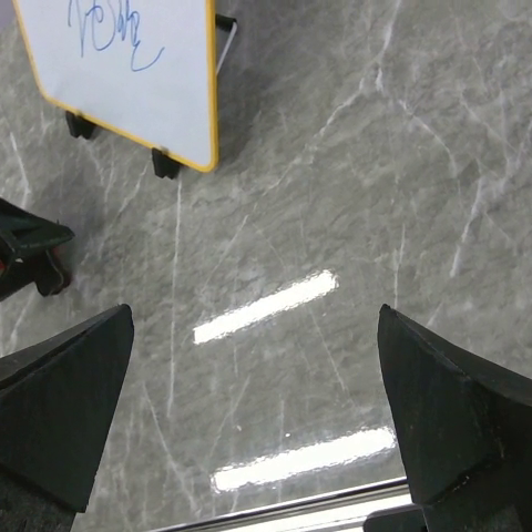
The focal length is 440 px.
Sideways, where's the whiteboard at x=124, y=63 compared to the fingertips? Report lengths in centimetres.
I'd say 13.7 cm to the left.
what is distance of the whiteboard at x=124, y=63 to the camera
Report lengths in centimetres.
41.9 cm.
